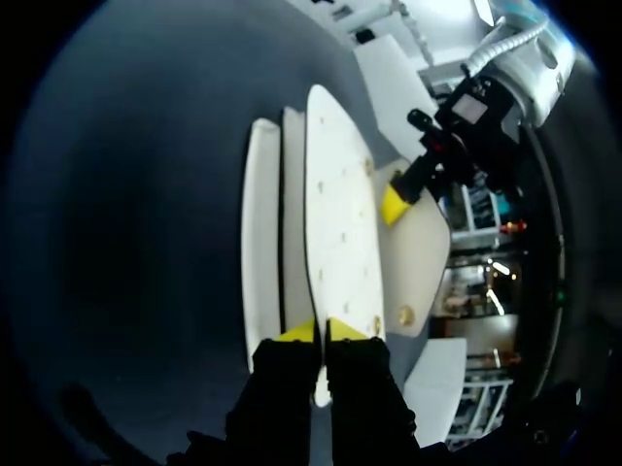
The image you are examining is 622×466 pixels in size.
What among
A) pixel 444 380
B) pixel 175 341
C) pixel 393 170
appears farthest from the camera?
pixel 444 380

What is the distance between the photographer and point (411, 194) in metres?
0.177

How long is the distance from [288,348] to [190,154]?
4.77 inches

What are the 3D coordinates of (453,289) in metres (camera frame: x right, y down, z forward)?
(2.540, 0.934, 3.293)

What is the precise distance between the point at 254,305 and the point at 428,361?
21.69 inches

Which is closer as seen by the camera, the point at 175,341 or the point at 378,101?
the point at 175,341

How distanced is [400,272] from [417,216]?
0.189ft

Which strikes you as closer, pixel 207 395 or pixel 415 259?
pixel 207 395

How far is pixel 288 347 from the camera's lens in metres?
0.070

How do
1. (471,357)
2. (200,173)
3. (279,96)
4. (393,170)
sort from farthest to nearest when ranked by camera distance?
(471,357), (393,170), (279,96), (200,173)

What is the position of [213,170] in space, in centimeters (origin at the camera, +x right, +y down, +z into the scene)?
(-7.0, -4.6, 11.5)

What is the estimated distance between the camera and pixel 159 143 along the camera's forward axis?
85mm

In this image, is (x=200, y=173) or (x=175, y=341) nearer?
(x=175, y=341)

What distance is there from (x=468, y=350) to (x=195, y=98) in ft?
15.194

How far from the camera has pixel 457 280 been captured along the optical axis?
3.255 metres

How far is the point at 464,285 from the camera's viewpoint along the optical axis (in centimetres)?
314.3

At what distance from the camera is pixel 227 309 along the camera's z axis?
11.4 centimetres

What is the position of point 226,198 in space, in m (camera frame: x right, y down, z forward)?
(-0.061, -0.028, 0.123)

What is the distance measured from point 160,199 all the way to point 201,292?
58 millimetres

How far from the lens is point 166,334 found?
0.080 meters

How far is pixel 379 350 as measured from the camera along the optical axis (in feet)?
0.227

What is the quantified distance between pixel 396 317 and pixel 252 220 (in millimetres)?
166

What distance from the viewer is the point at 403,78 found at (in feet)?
1.131
